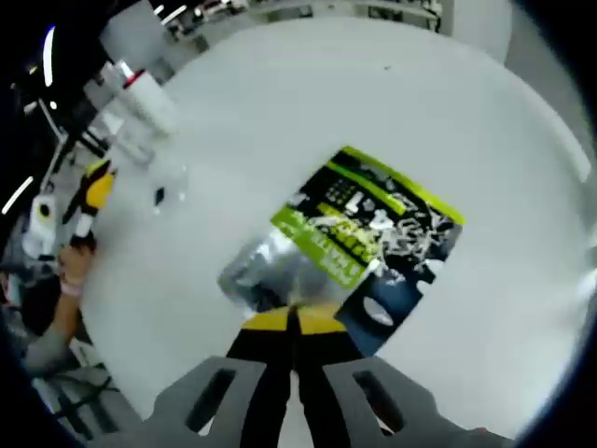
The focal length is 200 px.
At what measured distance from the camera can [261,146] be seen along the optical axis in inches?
8.25

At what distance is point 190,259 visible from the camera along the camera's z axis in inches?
6.41

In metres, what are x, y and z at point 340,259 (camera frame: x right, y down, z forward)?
(0.033, 0.027, 0.141)

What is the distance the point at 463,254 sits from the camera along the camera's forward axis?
127 mm

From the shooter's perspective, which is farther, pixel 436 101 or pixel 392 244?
pixel 436 101

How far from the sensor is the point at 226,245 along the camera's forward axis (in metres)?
0.164

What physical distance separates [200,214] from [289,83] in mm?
260

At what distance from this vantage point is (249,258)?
15.4cm

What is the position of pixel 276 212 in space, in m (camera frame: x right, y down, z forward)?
(-0.017, -0.010, 0.169)

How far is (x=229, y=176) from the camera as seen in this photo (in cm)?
19.7

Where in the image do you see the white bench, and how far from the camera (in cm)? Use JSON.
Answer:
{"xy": [280, 113], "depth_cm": 23.4}

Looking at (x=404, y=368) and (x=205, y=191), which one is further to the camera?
(x=205, y=191)

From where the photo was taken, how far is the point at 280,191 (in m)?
0.178

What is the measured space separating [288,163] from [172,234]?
14.2 cm

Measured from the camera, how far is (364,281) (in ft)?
0.433

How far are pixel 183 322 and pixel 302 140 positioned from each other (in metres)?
0.217

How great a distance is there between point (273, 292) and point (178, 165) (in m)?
0.209

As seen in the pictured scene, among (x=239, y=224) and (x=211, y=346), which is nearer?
(x=211, y=346)
